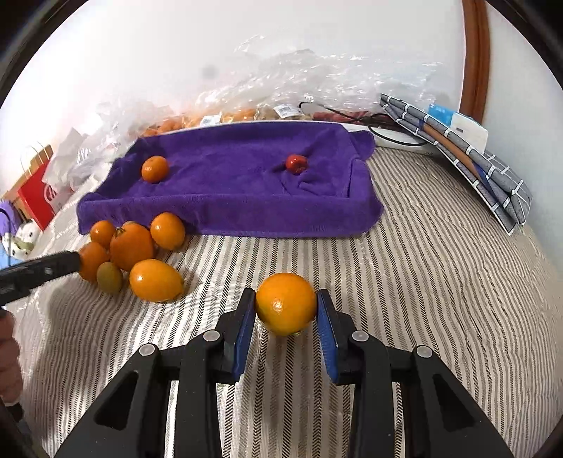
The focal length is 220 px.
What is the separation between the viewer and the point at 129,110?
0.288m

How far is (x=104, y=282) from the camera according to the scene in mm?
131

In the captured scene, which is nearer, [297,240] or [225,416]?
[225,416]

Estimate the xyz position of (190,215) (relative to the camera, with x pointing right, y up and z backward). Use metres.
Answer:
(-0.082, 0.021, -0.174)

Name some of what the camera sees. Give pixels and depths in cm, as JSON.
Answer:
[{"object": "striped bed", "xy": [439, 282], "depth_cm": 14.1}, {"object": "oval orange", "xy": [155, 280], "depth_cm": 12.8}]

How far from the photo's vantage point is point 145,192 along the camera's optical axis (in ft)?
0.789

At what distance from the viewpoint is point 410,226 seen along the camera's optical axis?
0.185 m

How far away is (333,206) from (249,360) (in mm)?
119

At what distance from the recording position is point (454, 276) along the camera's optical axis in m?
0.142

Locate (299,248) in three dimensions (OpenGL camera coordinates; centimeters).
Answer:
(1.1, -0.7, -17.2)

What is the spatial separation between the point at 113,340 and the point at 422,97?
64.3cm

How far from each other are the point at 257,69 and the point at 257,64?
13 millimetres

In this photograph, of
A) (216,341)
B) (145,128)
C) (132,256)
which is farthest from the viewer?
(145,128)

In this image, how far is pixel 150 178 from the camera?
0.241 meters

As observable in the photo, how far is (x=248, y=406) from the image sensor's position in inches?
3.62

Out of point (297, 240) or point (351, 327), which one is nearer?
point (351, 327)

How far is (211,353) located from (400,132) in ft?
1.290

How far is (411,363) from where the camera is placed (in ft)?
0.200
